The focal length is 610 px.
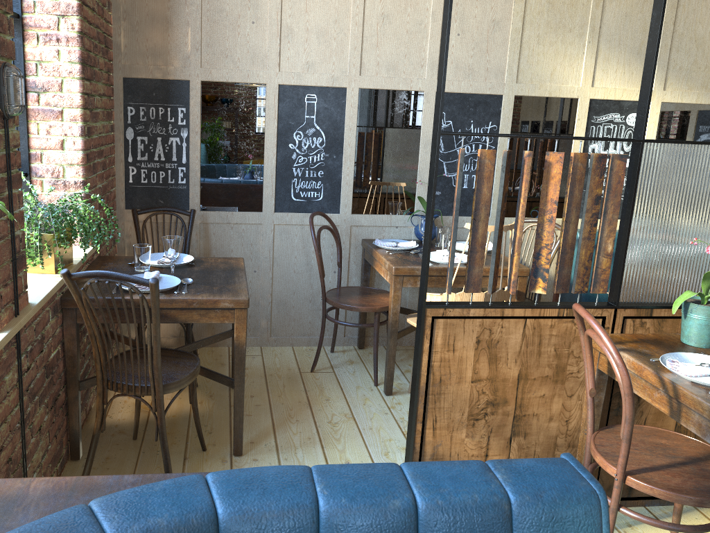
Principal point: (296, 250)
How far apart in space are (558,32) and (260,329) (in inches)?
103

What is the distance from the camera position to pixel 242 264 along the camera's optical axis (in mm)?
3075

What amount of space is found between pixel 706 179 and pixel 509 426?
1135mm

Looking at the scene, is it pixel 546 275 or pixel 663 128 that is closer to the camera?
pixel 546 275

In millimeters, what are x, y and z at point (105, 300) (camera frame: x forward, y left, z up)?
(2146, 674, -173)

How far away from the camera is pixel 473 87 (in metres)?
3.76

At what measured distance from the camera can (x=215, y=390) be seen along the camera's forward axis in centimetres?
330

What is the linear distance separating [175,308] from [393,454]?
1.18 metres

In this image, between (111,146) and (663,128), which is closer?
(111,146)

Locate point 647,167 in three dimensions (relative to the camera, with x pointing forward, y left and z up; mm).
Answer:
(2153, -1233, 293)

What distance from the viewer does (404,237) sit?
3921 millimetres

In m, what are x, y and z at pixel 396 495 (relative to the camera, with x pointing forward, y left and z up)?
(1.06, -0.17, -0.42)

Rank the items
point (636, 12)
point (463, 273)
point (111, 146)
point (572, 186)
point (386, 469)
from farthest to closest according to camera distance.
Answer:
point (636, 12) > point (111, 146) > point (463, 273) > point (572, 186) > point (386, 469)

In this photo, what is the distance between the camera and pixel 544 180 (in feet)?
6.93

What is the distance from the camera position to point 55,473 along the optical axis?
2.38 metres

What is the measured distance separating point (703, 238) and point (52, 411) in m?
2.51

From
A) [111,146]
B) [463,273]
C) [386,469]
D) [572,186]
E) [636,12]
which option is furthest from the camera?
[636,12]

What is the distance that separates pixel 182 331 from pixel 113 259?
3.14ft

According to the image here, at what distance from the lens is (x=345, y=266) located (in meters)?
3.91

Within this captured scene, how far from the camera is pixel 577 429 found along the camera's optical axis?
7.60 feet

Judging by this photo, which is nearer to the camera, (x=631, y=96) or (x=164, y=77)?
(x=164, y=77)

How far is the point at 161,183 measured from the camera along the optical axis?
3.67m

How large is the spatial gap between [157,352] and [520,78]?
2.85 metres
